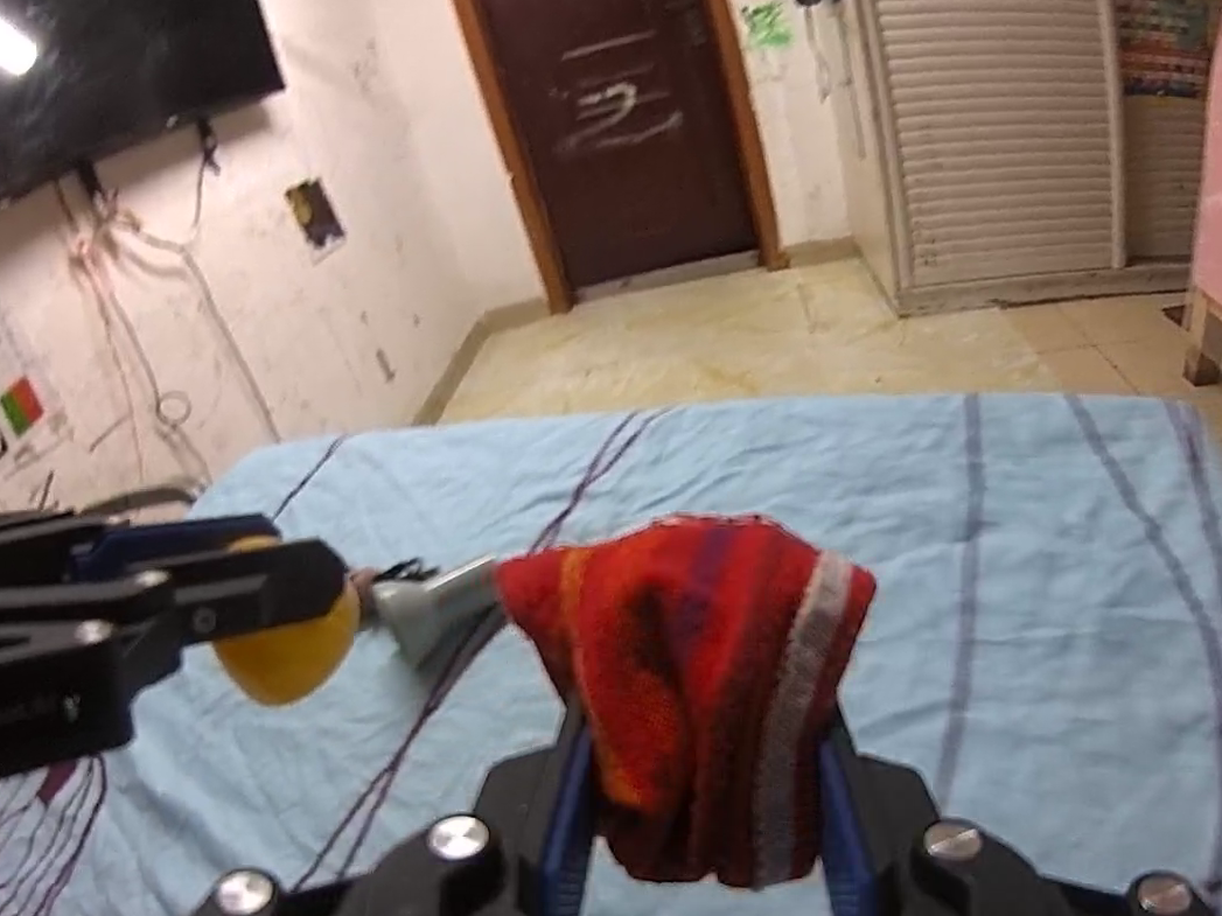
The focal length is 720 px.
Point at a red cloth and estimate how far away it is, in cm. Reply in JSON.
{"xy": [699, 640], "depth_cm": 10.3}
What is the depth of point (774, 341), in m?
2.04
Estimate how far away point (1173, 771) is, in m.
0.15
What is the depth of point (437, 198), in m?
2.29
